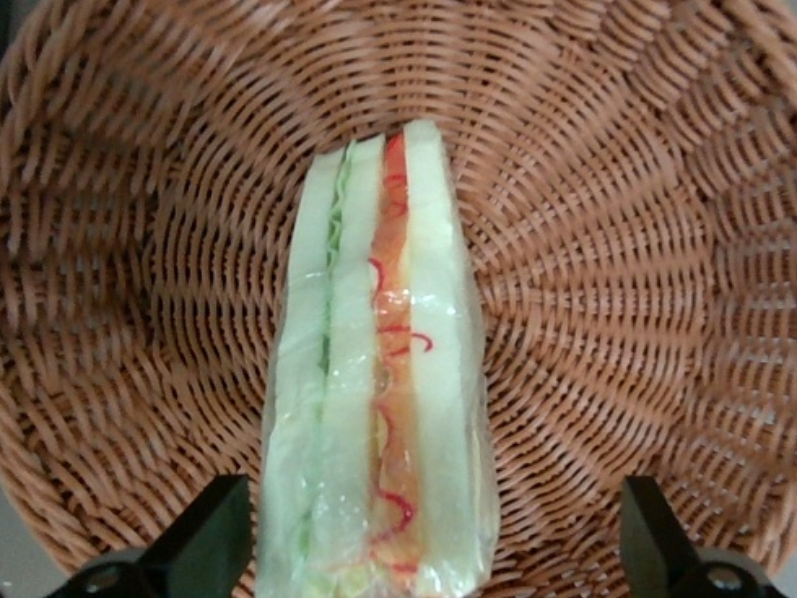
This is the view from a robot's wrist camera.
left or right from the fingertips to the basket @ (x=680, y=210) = right
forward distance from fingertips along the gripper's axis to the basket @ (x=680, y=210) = 8.0 centimetres
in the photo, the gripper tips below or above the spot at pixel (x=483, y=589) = above
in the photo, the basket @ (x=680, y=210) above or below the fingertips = above
